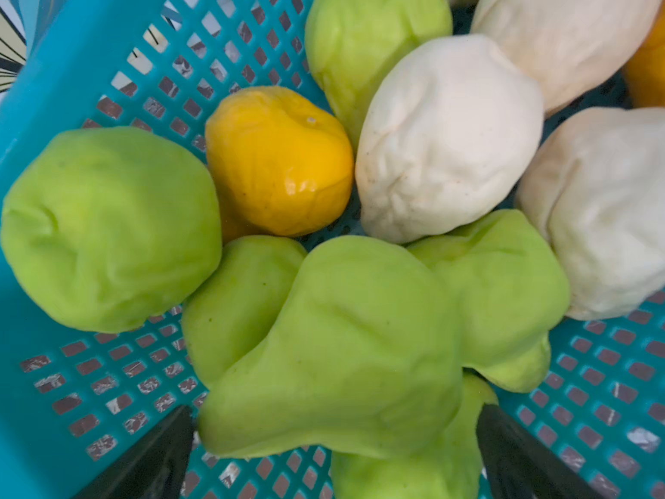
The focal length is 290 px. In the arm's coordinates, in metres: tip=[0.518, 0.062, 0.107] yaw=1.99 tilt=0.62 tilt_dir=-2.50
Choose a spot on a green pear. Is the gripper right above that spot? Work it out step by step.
Green pear: at (331, 358)
Going straight down, the gripper lands at: (335, 420)
Offset right in the picture: about 0.002 m
Offset up in the picture: about 0.021 m
Picture right, in the arm's axes = (cos(yaw), sin(yaw)) = (cos(1.99), sin(1.99)) = (-0.407, 0.913)
Picture up, in the arm's axes = (-sin(yaw), cos(yaw)) = (-0.913, -0.407)
Move = offset right * picture right + offset up * picture up = 0.002 * (-0.407, 0.913) + 0.021 * (-0.913, -0.407) = (-0.020, -0.007) m
Target = tip + move = (0.518, 0.062) + (-0.020, -0.007) = (0.498, 0.055) m
Length of the move = sqrt((-0.020)^2 + (-0.007)^2) = 0.021 m
Lined up (within 0.02 m)? 0.021 >= 0.02, so no
